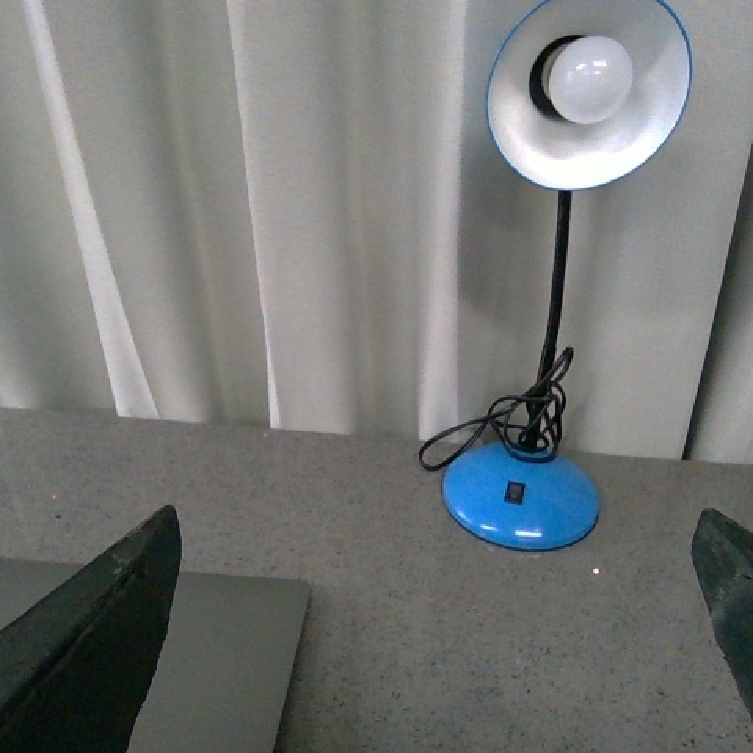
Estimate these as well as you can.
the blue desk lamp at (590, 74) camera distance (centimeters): 36
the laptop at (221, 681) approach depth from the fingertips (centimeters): 17
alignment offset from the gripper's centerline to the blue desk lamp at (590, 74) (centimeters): 12 to the right / 5 up
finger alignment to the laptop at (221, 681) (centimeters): 11 to the left / 29 down
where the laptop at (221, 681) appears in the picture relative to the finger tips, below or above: below
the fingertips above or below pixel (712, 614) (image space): above
